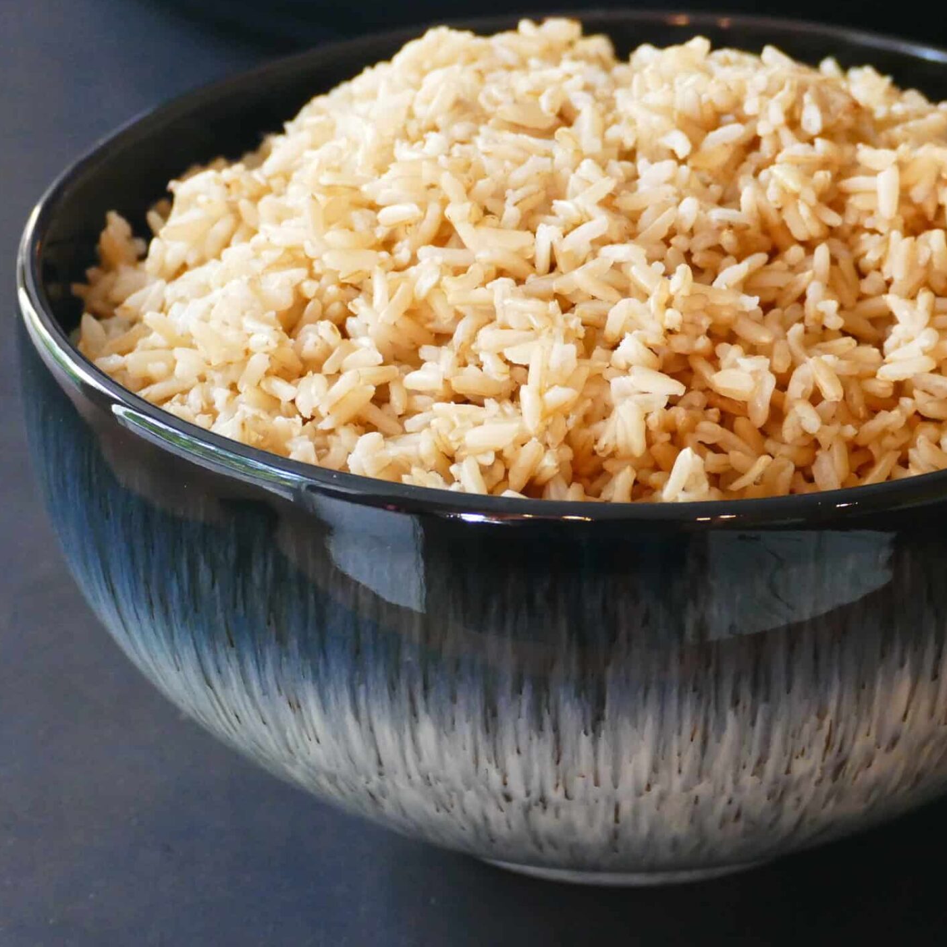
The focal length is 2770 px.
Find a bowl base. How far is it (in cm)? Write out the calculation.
Pixel: (625, 873)
Opposite edges: (483, 859), (763, 862)
Size in the image = √((763 − 483)² + (862 − 859)²) = 280 px
True size ≈ 3.5 cm
Depth = focal length × true size ÷ size in the image = 2770 × 3.5 ÷ 280 = 34.6 cm
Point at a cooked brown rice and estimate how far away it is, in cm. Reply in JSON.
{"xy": [630, 279], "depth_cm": 32.9}
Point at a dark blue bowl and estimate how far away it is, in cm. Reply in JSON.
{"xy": [606, 599], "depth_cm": 29.8}
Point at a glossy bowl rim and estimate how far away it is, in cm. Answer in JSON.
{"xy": [596, 509], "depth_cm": 29.5}
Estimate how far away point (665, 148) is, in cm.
34.7
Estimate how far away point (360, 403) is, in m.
0.324
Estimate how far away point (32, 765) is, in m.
0.379
